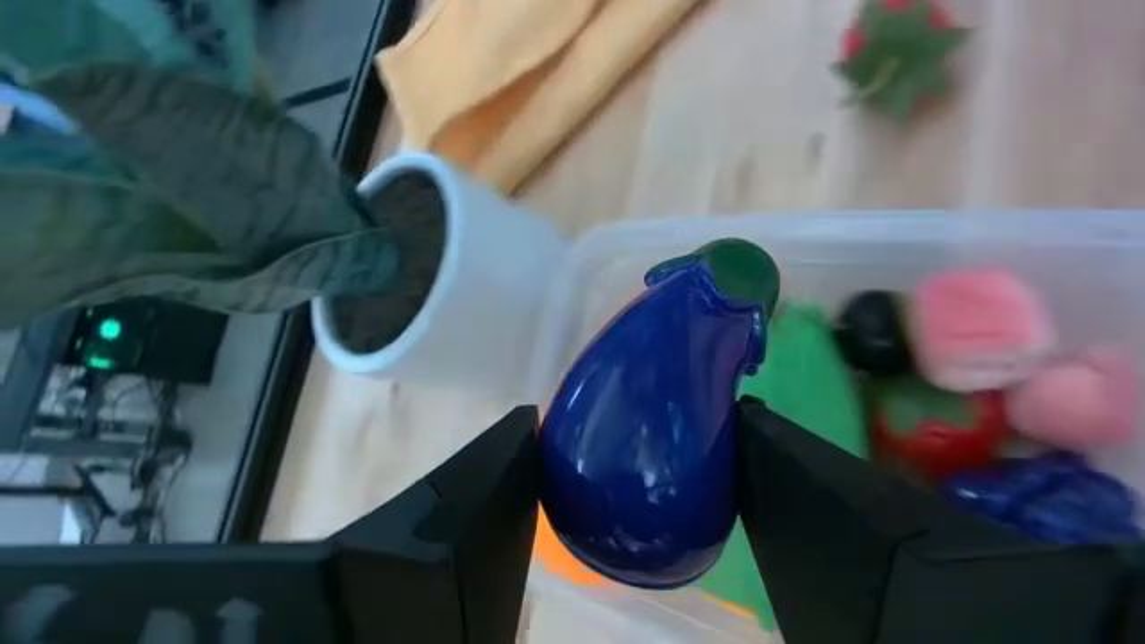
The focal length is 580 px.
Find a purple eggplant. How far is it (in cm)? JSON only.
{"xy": [657, 424], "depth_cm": 9.2}
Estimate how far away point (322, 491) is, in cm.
34.6
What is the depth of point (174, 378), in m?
2.48
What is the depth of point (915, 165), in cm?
19.4
